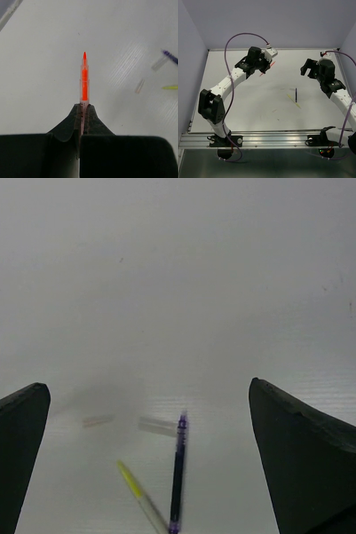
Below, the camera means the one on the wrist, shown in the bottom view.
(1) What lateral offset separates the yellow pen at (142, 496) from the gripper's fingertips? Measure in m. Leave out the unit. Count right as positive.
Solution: -0.013
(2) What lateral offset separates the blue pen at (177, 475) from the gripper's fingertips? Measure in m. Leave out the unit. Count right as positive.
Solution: 0.022
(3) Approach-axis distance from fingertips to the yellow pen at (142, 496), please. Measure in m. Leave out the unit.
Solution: 0.030
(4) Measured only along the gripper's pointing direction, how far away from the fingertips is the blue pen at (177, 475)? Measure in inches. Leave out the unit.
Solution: 1.7
